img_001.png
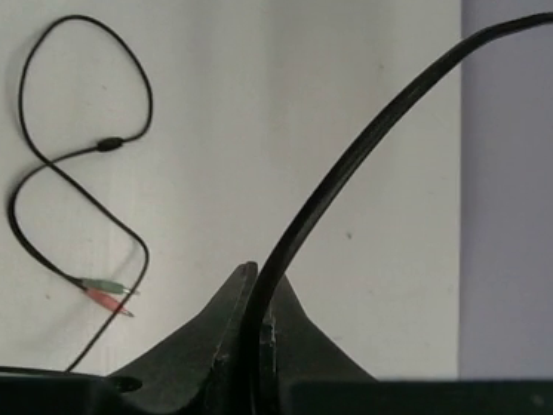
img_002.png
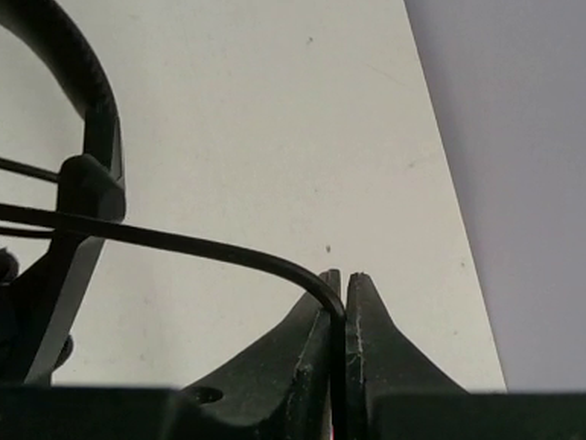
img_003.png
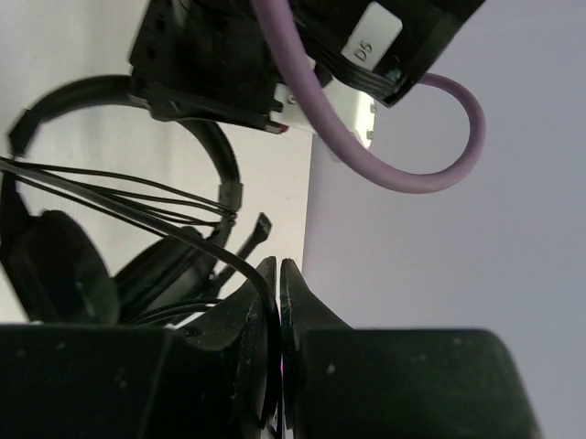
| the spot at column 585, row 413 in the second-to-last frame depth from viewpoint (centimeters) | 3.2 |
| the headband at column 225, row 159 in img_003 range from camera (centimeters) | 30.1 |
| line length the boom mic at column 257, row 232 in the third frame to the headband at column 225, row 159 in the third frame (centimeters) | 7.7 |
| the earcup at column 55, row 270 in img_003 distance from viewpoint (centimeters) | 20.6 |
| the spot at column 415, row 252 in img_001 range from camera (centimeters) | 71.8 |
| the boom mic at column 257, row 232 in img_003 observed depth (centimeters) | 26.5 |
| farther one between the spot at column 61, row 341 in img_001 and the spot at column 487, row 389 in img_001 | spot at column 61, row 341 in img_001 |
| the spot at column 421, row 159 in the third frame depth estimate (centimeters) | 63.0 |
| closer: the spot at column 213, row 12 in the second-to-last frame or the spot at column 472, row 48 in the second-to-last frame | spot at column 213, row 12 in the second-to-last frame |
